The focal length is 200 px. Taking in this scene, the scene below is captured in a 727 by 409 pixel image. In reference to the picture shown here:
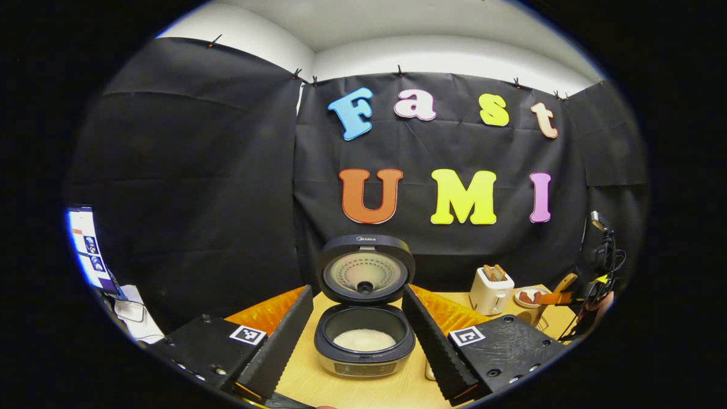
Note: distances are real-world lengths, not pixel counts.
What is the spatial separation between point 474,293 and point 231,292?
1.036 m

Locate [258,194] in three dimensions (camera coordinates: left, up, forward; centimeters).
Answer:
(48.2, 5.4, 79.3)

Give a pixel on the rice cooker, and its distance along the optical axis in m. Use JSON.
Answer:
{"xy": [365, 348], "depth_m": 0.358}

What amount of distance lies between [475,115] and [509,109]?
0.261 m

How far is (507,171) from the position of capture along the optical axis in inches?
29.73

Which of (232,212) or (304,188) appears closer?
(232,212)

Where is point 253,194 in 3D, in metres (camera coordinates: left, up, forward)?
(0.496, 0.053, 0.776)

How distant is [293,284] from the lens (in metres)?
0.950

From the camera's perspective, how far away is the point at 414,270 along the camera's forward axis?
382mm

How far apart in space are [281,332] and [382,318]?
0.450 metres

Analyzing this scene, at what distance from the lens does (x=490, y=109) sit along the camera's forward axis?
2.467 ft

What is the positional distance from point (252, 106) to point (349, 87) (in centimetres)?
54.9

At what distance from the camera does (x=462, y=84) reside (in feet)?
2.555

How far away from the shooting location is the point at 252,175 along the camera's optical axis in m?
0.763

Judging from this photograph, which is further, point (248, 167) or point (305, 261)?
point (305, 261)

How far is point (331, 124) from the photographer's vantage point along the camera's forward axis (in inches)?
38.01

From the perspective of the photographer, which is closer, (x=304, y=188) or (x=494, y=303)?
(x=494, y=303)

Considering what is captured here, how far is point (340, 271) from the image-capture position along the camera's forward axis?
411 millimetres
